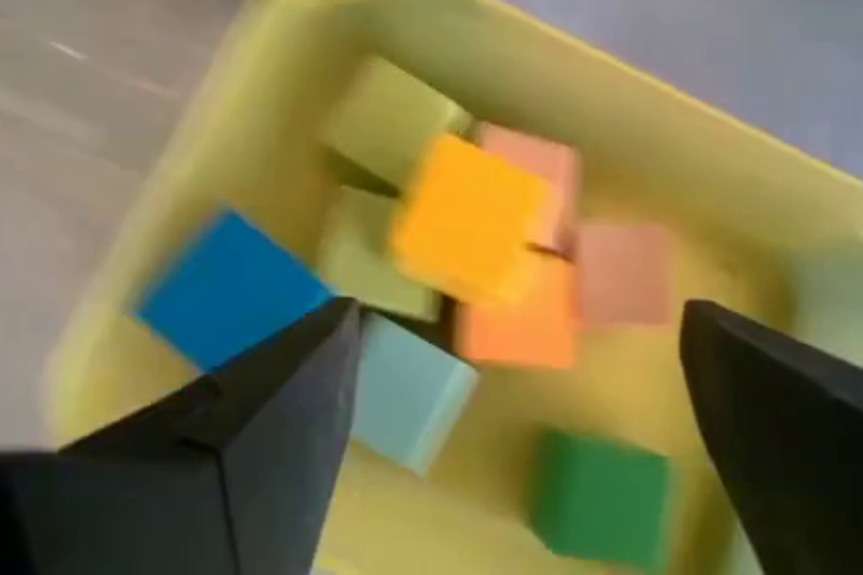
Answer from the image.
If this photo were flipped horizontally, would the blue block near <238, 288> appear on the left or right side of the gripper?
right

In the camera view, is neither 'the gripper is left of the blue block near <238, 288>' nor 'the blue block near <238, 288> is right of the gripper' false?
no

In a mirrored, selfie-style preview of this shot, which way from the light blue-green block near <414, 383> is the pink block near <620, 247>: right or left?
left

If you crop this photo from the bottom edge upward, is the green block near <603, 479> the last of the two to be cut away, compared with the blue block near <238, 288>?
no

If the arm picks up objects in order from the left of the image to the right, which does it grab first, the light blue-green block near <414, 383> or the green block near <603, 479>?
the light blue-green block

